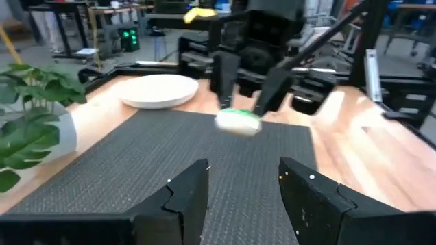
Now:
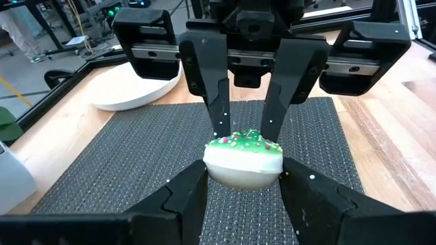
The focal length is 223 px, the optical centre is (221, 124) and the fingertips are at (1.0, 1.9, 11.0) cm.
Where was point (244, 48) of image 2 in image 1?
[248, 69]
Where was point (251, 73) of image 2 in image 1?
[248, 87]
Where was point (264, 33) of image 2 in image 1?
[261, 62]
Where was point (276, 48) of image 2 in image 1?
[266, 73]
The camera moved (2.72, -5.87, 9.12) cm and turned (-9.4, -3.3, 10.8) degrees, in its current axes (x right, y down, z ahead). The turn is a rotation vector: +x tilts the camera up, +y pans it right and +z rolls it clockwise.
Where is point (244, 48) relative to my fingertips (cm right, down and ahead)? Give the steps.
Match in image 1: (248, 69)
Lens distortion: small
Corrected for the turn = (248, 69) rotated by (9.4, 3.3, -10.8) degrees = (248, 22)
Disparity in y = 22 - 48 = -26 px
Pixels from centre = 22 - 124 = -102 px
Depth = (focal length * move down - pixels from centre * move ahead) / disparity = (223 * (-5.87) - (-102) * 9.12) / (-26) = (-1309.01 - (-930.24)) / (-26) = -378.77 / (-26) = 14.6 cm
Right of the camera = (x - centre x) * depth / focal length = (244 - 221) * 14.6 / 223 = 1.5 cm
Down from the camera = (y - centre y) * depth / focal length = (48 - 124) * 14.6 / 223 = -5.0 cm
Offset = (right, down, depth) - fingertips = (1.5, -5.0, 14.6) - (1.0, 1.9, 11.0) = (0.5, -6.9, 3.6) cm
Between the fingers? no
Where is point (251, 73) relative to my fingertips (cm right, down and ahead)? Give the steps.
Match in image 1: (248, 87)
Lens distortion: small
Corrected for the turn = (248, 87) rotated by (9.4, 3.3, -10.8) degrees = (251, 42)
Disparity in y = 42 - 73 = -31 px
Pixels from centre = 42 - 124 = -82 px
Depth = (focal length * move down - pixels from centre * move ahead) / disparity = (223 * (-5.87) - (-82) * 9.12) / (-31) = (-1309.01 - (-747.84)) / (-31) = -561.17 / (-31) = 18.1 cm
Right of the camera = (x - centre x) * depth / focal length = (251 - 221) * 18.1 / 223 = 2.4 cm
Down from the camera = (y - centre y) * depth / focal length = (73 - 124) * 18.1 / 223 = -4.1 cm
Offset = (right, down, depth) - fingertips = (2.4, -4.1, 18.1) - (1.0, 1.9, 11.0) = (1.4, -6.0, 7.1) cm
Between the fingers? no
